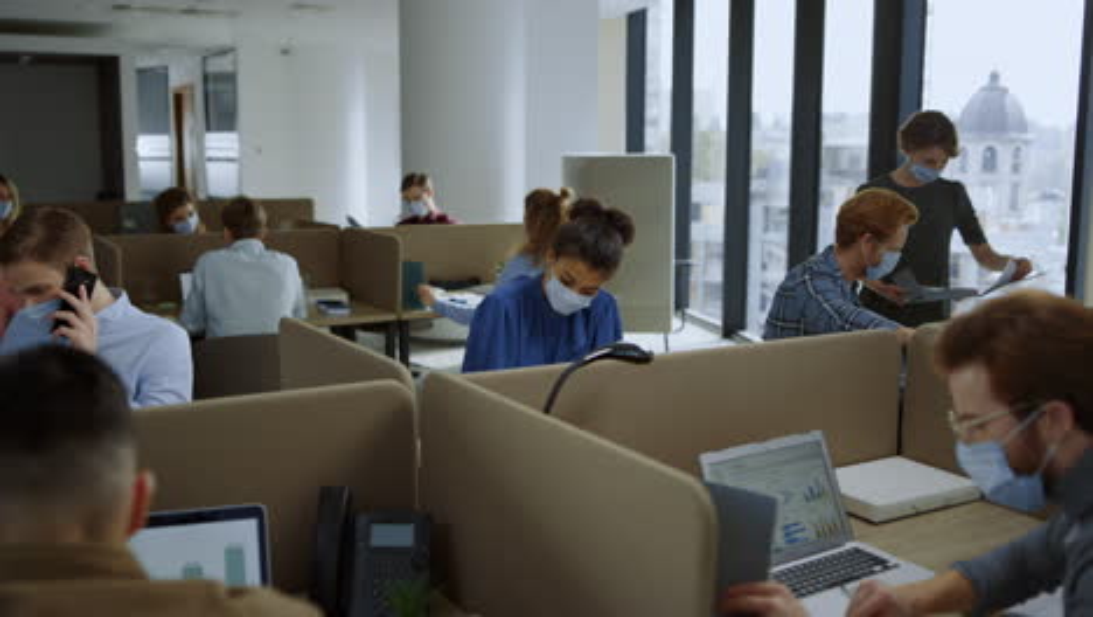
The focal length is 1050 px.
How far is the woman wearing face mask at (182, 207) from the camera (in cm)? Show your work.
Edges: (154, 210), (199, 210)
Real size ≈ 23.9 cm
Apparent size = 199 - 154 = 45 px
Distance = focal length × real size / apparent size = 1050 × 23.9 / 45 = 557.7 cm
